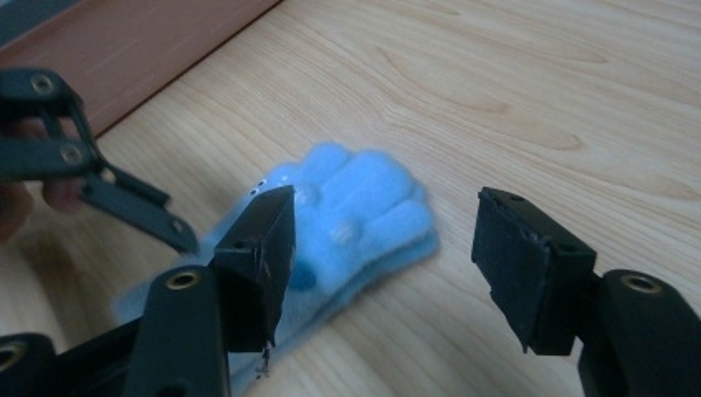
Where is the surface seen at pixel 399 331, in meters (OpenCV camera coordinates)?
(0.021, 0.056, 0.150)

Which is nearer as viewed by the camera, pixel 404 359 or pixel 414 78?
pixel 404 359

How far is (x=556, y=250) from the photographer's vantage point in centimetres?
6.9

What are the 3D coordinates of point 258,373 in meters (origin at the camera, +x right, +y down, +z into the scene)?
(-0.038, 0.073, 0.150)

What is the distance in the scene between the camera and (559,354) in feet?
0.249

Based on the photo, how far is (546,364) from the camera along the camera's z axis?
0.135m

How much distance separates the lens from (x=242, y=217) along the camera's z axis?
83 millimetres

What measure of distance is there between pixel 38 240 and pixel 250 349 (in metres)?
0.213

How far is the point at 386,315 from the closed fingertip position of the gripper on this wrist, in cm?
6.1

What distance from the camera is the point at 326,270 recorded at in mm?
152

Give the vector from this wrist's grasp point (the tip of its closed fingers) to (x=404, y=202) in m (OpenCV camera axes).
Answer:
(0.016, -0.004, 0.051)

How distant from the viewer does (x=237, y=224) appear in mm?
80

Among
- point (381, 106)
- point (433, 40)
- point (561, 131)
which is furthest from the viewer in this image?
point (433, 40)

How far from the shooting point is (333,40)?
0.851ft

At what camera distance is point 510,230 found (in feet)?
0.277

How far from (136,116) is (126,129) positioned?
12 millimetres

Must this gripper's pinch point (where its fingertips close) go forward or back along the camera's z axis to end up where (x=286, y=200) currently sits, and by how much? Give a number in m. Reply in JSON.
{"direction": "back", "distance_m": 0.018}

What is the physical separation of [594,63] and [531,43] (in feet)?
0.123

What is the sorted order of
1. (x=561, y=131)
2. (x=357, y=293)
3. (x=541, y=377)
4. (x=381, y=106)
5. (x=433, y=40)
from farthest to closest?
1. (x=433, y=40)
2. (x=381, y=106)
3. (x=561, y=131)
4. (x=357, y=293)
5. (x=541, y=377)

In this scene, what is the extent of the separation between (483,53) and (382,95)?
70 millimetres

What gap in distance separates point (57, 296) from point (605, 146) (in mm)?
294

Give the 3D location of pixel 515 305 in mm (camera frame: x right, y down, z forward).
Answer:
(38, 25, 82)

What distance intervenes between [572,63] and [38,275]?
0.328 meters

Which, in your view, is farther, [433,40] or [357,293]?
[433,40]

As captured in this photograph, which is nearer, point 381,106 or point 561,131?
point 561,131

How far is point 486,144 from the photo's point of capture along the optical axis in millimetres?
190

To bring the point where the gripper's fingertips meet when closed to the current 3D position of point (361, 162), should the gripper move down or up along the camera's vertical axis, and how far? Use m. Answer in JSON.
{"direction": "up", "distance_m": 0.024}
